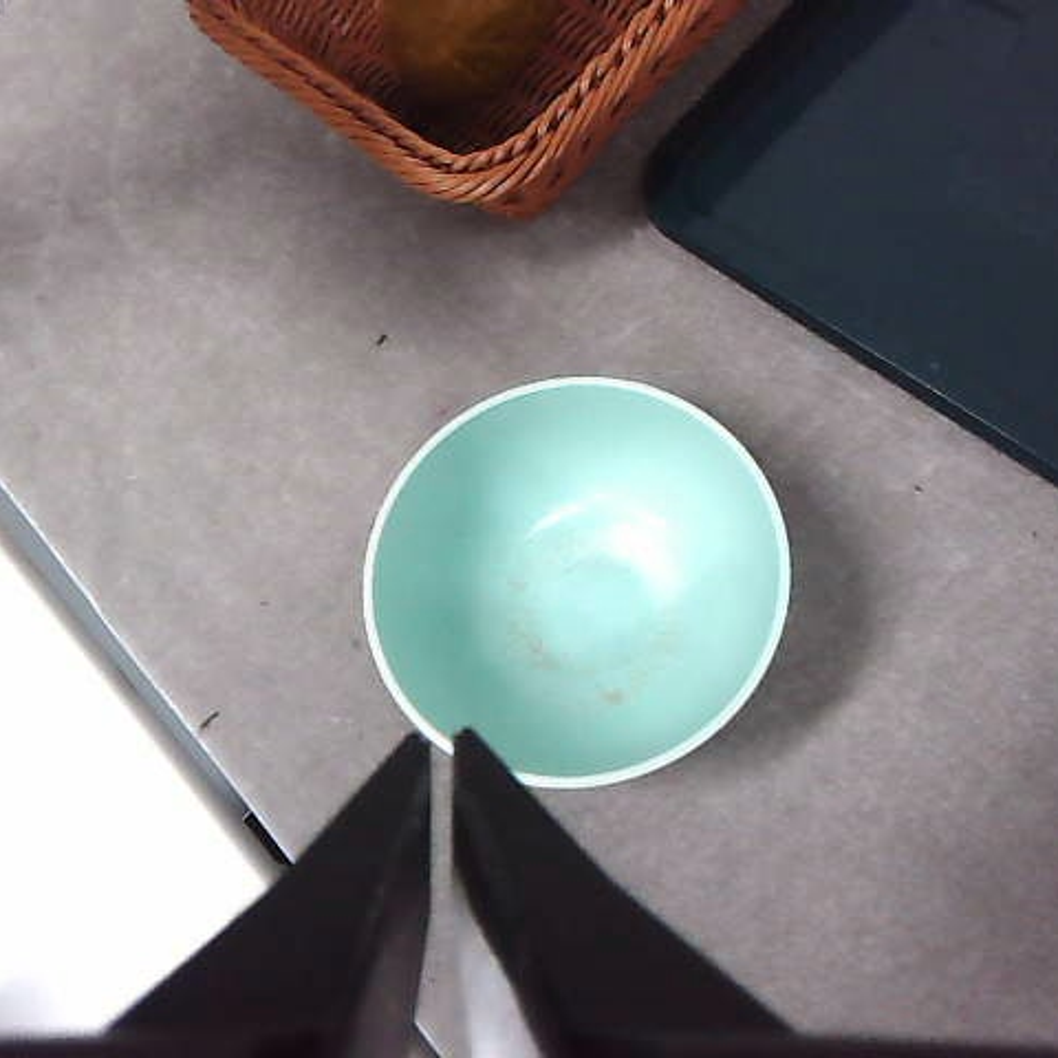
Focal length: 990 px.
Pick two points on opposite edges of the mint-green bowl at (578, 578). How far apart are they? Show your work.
Physical size ≈ 12.1 cm
Edges: (388, 495), (769, 665)
Size in the image = √((769 − 388)² + (665 − 495)²) = 417 px
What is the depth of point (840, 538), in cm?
31.4
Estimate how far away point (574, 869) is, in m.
0.087
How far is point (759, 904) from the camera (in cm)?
28.7
